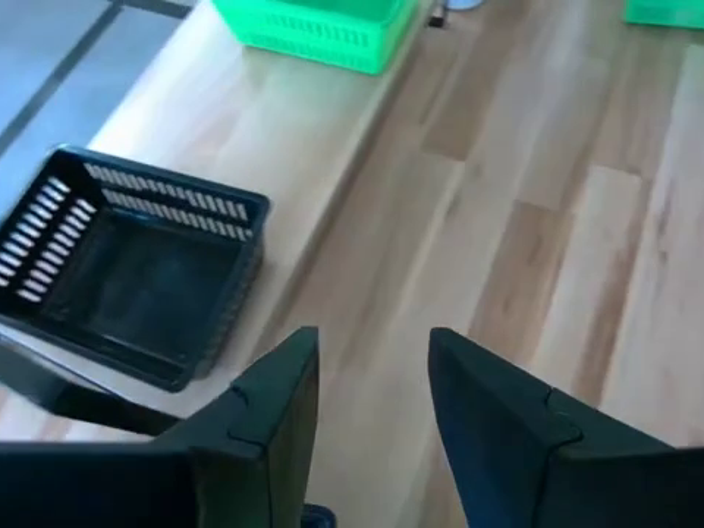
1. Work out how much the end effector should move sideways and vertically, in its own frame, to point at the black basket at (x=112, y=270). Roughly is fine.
The sideways and vertical offset from the gripper's axis to the black basket at (x=112, y=270) is 17 centimeters left and 6 centimeters down.
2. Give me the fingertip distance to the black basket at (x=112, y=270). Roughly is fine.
Around 28 centimeters to the black basket at (x=112, y=270).
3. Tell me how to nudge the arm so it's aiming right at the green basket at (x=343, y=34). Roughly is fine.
1 centimeter left and 10 centimeters up should do it.
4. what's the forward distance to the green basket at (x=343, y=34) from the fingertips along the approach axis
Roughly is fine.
27 centimeters.
